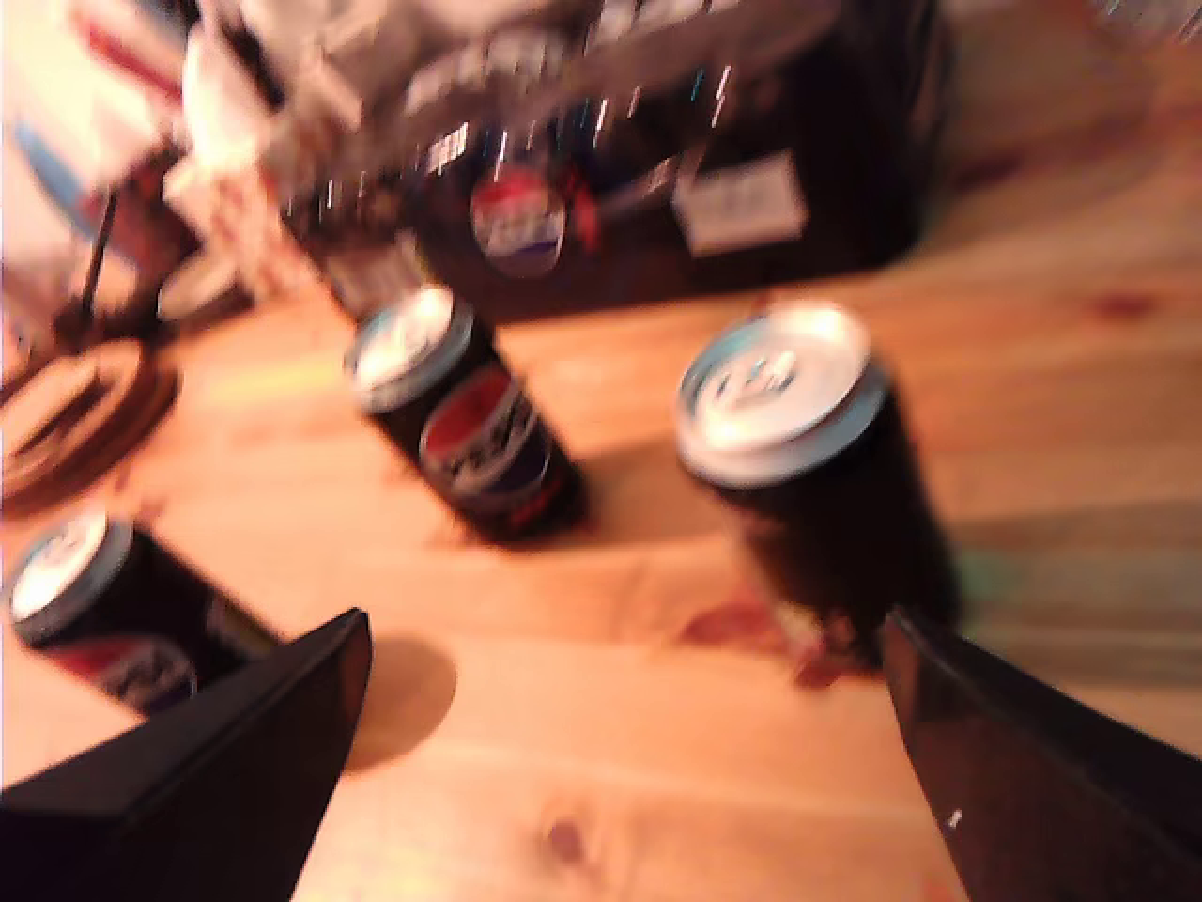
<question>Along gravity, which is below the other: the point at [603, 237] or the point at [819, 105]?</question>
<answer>The point at [603, 237]</answer>
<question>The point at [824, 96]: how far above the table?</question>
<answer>92 mm</answer>
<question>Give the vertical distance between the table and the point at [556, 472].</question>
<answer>26 mm</answer>
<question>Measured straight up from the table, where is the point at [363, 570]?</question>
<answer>0 mm</answer>
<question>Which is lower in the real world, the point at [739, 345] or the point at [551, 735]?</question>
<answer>The point at [551, 735]</answer>
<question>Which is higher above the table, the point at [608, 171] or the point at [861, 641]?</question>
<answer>The point at [608, 171]</answer>
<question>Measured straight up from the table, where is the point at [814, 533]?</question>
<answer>81 mm</answer>
